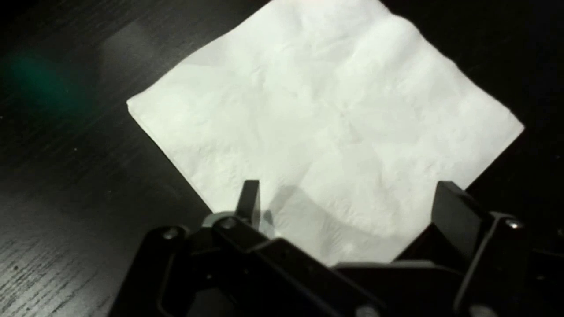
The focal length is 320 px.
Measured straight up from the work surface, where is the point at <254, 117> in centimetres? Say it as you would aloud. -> zero centimetres
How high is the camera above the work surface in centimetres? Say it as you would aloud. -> seventeen centimetres
